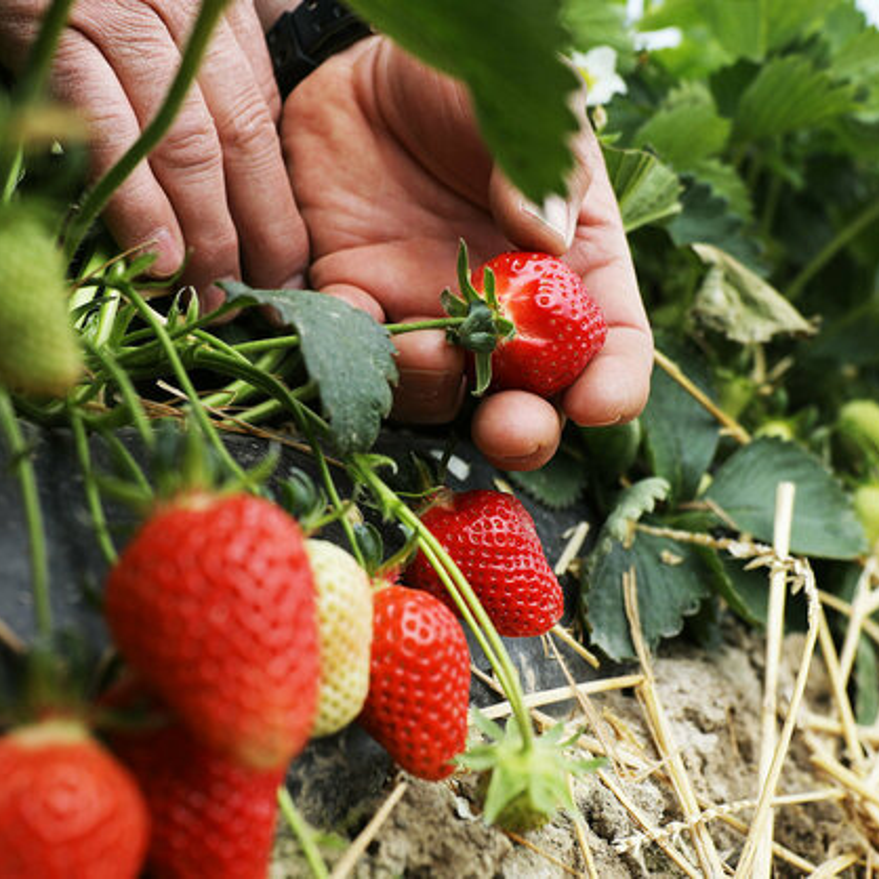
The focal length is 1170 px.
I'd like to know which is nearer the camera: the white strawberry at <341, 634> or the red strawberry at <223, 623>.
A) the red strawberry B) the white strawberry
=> A
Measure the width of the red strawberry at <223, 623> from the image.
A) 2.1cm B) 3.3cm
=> B
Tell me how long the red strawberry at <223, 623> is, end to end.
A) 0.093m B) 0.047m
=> B
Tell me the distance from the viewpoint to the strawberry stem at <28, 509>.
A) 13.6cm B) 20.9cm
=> B
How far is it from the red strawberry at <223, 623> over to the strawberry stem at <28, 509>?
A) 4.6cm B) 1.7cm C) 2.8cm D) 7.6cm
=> A
